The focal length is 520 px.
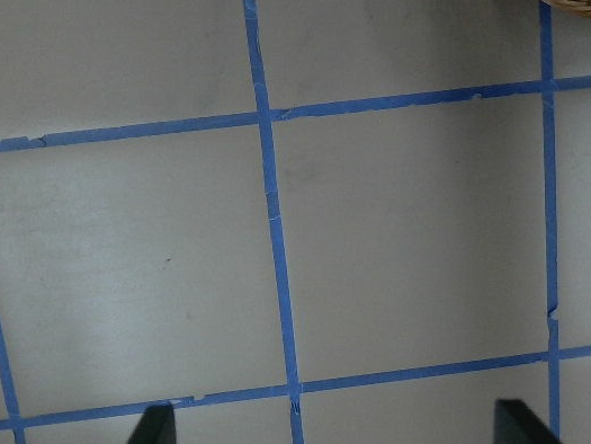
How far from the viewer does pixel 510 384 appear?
480 mm

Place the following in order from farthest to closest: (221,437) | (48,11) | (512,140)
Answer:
(221,437), (512,140), (48,11)

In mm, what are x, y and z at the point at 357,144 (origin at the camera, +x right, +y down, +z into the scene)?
(51, -64, 436)

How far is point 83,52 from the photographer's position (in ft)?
1.35

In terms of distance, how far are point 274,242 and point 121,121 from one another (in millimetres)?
159

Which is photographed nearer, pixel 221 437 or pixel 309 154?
pixel 309 154

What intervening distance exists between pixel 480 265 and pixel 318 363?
0.17 metres

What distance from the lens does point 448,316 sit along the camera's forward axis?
46.6 centimetres

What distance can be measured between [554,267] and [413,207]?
14.0 cm

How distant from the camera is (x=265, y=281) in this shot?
45.0 cm

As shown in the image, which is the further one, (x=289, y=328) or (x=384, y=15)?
(x=289, y=328)

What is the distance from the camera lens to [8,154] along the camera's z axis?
1.378 feet

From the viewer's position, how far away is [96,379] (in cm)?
45.6

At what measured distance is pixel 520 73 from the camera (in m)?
0.43

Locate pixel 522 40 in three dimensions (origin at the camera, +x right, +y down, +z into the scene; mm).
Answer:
(186, -149, 430)

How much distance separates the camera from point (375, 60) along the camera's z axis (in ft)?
1.40

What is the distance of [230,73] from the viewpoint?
0.42 metres

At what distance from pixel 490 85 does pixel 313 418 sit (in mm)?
328

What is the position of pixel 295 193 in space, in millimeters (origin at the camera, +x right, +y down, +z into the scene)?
(0, -24, 439)

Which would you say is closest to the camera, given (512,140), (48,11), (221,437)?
(48,11)

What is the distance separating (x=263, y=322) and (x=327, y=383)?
8.1 centimetres

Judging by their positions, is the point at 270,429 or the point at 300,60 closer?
the point at 300,60

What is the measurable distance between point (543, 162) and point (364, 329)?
0.21 m
